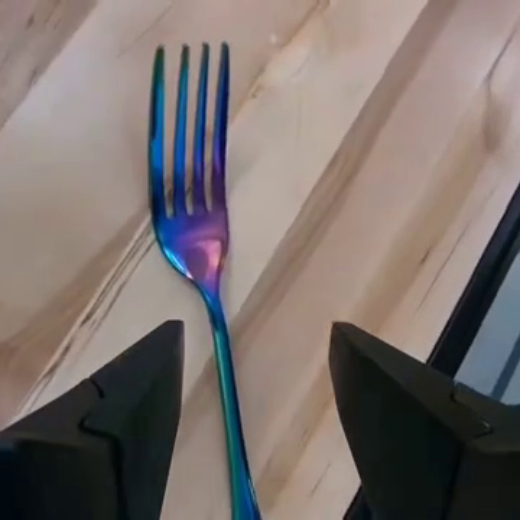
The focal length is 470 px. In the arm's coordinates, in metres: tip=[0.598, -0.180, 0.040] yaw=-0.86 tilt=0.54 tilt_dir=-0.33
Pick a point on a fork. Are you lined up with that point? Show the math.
Fork: pixel (197, 247)
Going straight down, the gripper lands at: (192, 314)
Gap right in the picture ≈ 0.001 m
Gap up in the picture ≈ 0.021 m
Picture right, in the arm's axes = (cos(yaw), sin(yaw)) = (cos(-0.86), sin(-0.86)) = (0.652, -0.758)
Picture up, in the arm's axes = (-sin(yaw), cos(yaw)) = (0.758, 0.652)
Move = gap right × picture right + gap up × picture up = 0.001 × (0.652, -0.758) + 0.021 × (0.758, 0.652) = (0.017, 0.013) m
Goal = tip + move = (0.598, -0.180) + (0.017, 0.013) = (0.615, -0.167) m
Distance to move = √(0.017² + 0.013²) = 0.021 m
Lined up (within 0.02 m)? 0.021 ≥ 0.02, so no
